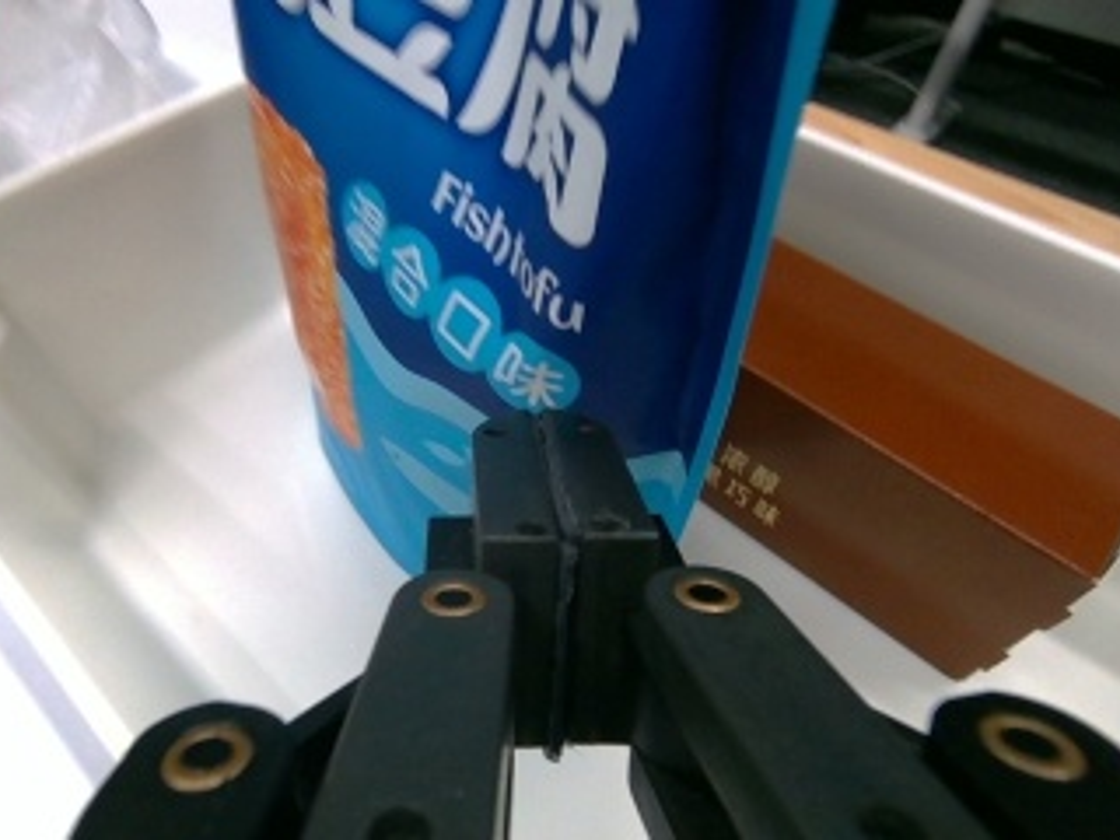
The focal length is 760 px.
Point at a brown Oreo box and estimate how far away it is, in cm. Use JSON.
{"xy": [932, 481], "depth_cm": 15.8}
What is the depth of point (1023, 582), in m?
0.156
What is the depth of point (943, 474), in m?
0.159
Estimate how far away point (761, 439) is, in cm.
18.6
